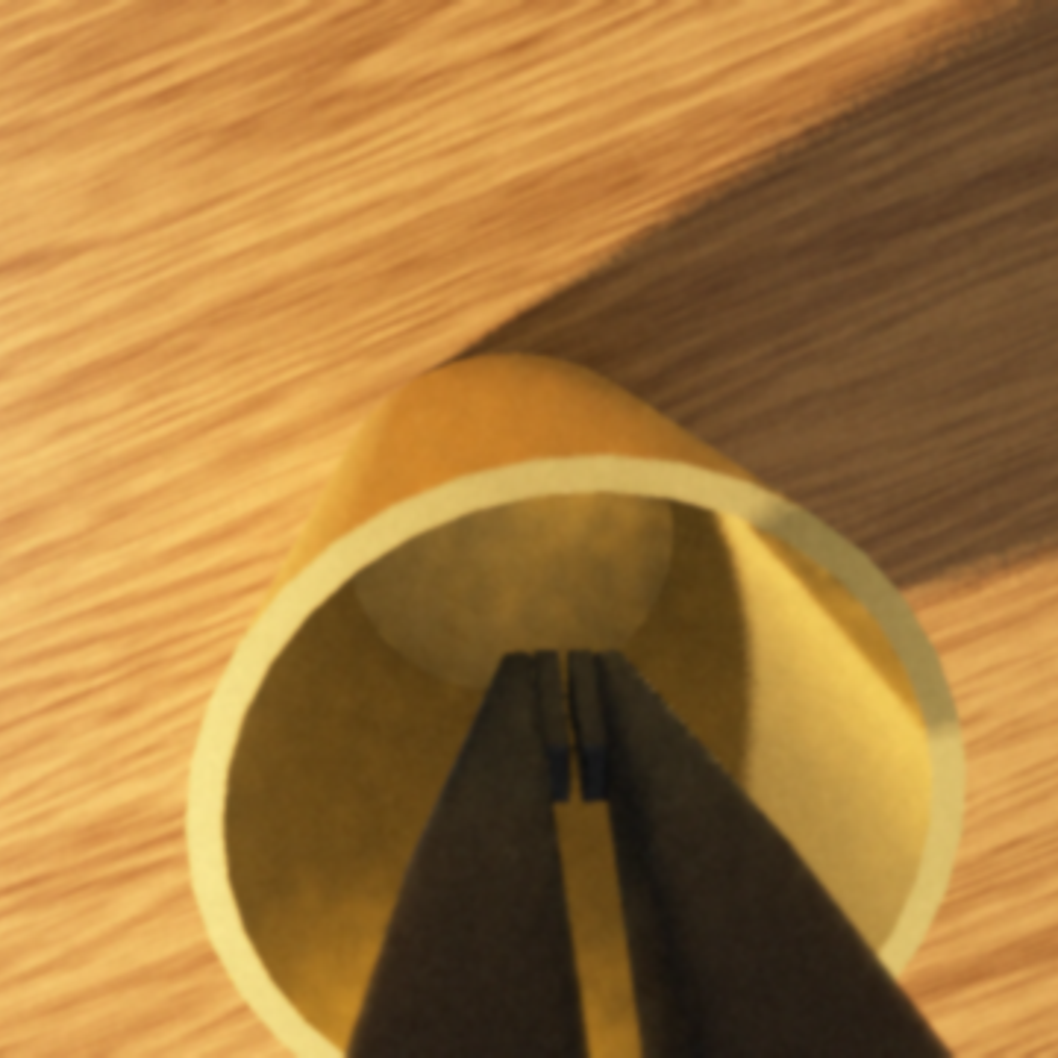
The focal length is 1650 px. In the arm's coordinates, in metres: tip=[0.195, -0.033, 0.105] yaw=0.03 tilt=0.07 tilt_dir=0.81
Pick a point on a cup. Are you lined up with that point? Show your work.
Cup: at (562, 577)
Going straight down, the gripper lands at: (509, 480)
Gap right in the image ≈ 0.008 m
Gap up in the image ≈ -0.013 m
Image right, in the arm's axes = (cos(yaw), sin(yaw)) = (cos(0.03), sin(0.03)) = (1.000, 0.030)
Image up, in the arm's axes = (-sin(yaw), cos(yaw)) = (-0.030, 1.000)
Move = gap right × image right + gap up × image up = 0.008 × (1.000, 0.030) + (-0.013) × (-0.030, 1.000) = (0.008, -0.013) m
Goal = tip + move = (0.195, -0.033) + (0.008, -0.013) = (0.203, -0.046) m
Length of the move = √(0.008² + (-0.013)²) = 0.015 m
Lined up (within 0.02 m)? 0.015 < 0.02, so yes
